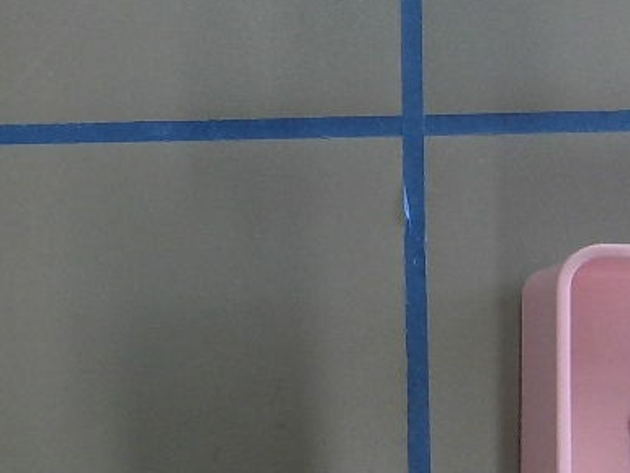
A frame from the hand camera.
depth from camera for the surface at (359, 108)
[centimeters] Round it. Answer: Approximately 36 centimeters
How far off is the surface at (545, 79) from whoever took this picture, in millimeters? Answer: Approximately 354 millimeters
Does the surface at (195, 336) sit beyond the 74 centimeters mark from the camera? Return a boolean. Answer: False
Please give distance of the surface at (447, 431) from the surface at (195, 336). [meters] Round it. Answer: Approximately 0.12 meters
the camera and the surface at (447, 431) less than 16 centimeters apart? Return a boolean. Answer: False
